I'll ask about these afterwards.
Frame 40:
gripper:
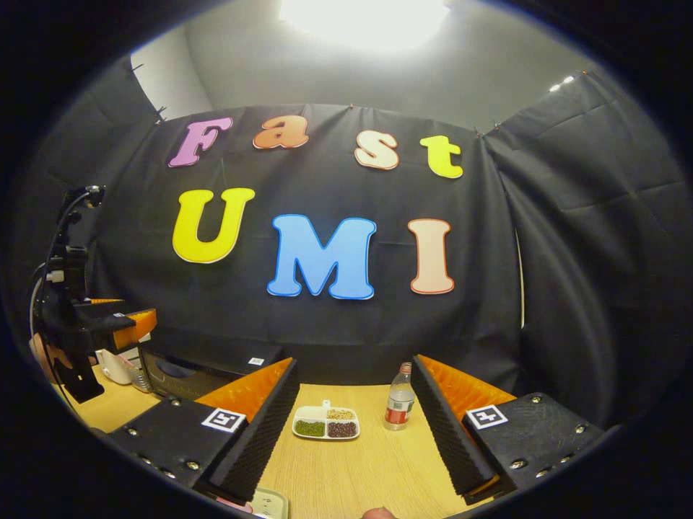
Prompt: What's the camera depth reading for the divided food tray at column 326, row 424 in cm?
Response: 41.0 centimetres

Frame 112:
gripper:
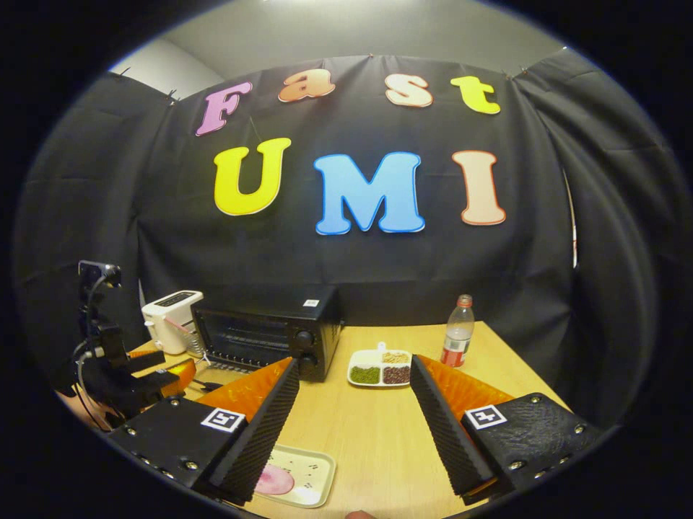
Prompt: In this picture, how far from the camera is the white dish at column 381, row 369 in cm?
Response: 46.9 centimetres

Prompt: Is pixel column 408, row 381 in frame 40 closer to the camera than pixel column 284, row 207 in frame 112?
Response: Yep

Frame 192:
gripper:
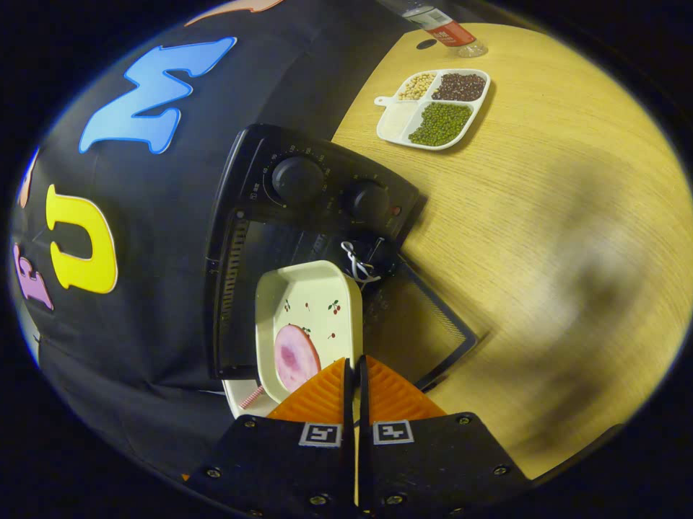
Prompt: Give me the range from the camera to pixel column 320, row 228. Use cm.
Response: 19.8 centimetres

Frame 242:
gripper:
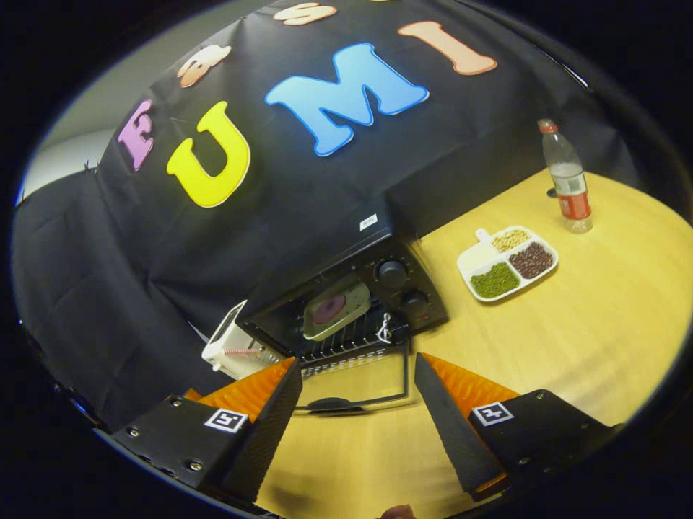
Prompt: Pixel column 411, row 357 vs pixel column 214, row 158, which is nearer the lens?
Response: Pixel column 411, row 357

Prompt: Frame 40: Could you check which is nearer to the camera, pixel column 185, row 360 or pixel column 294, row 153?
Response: Pixel column 185, row 360

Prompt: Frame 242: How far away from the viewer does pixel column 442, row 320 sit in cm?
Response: 34.3 centimetres

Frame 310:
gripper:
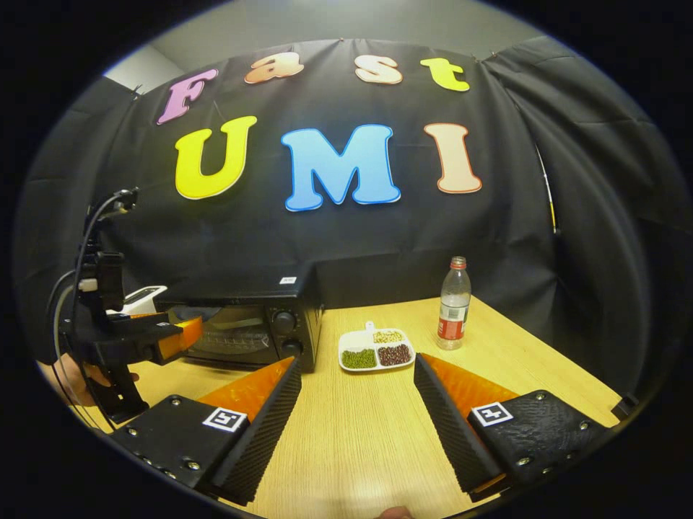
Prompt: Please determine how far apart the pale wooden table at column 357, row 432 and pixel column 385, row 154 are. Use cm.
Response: 76.2 centimetres

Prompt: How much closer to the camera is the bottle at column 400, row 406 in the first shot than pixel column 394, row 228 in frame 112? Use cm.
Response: 29.3 centimetres

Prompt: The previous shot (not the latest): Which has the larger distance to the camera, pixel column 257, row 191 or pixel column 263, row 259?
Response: Pixel column 263, row 259

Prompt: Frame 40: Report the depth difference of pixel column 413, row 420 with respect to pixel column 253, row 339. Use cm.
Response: -23.8 centimetres

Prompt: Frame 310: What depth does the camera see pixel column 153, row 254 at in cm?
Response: 65.0 centimetres

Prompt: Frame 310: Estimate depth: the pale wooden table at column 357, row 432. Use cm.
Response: 24.1 centimetres

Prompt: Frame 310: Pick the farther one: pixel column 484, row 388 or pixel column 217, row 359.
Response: Pixel column 217, row 359

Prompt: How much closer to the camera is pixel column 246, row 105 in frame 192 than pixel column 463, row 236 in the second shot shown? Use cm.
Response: 36.5 centimetres

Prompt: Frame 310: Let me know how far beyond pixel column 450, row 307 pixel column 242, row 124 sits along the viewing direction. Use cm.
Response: 17.2 centimetres

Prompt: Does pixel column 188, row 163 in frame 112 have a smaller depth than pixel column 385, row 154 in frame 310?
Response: Nope

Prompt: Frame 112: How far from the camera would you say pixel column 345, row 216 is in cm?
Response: 70.2 centimetres

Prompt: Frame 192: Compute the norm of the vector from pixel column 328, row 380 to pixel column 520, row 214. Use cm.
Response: 18.9 centimetres

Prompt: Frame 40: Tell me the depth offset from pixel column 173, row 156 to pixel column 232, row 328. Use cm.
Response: -10.4 centimetres

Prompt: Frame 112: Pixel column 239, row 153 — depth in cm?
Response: 70.7 centimetres

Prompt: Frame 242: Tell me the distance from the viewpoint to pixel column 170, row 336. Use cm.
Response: 83.2 centimetres

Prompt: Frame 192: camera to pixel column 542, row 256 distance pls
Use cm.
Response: 12.6 centimetres

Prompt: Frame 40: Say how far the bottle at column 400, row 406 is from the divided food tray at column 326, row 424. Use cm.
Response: 18.1 centimetres

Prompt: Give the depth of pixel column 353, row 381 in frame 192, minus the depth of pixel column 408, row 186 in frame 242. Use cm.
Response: -42.1 centimetres

